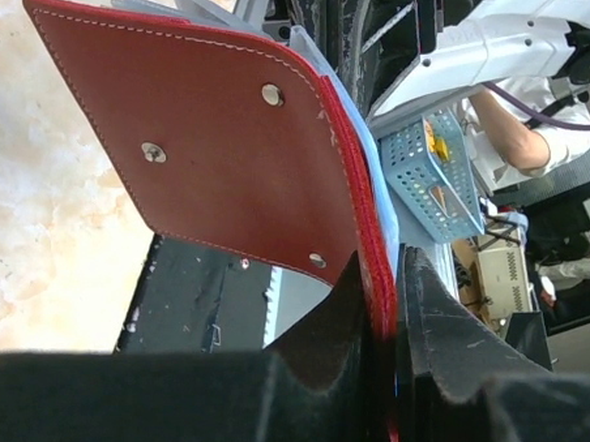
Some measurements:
Q: The point at [530, 370] — depth?
A: Approximately 2.9in.
Q: Give me the range from the camera to the point at [12, 22].
A: Approximately 15.0in.
Q: Measured from the camera, is the point at [120, 74] farther than the point at [520, 232]?
A: No.
Q: Camera-to-point at [501, 227] range?
A: Approximately 117.2in.
Q: How far away from the viewer does the point at [129, 42] sit?
A: Approximately 6.2in.
Q: Is the point at [41, 162] less than 20in out from the lens?
A: Yes.
Q: In the actual world, the point at [12, 22] is how far from the point at [129, 42]?
A: Approximately 10.8in.
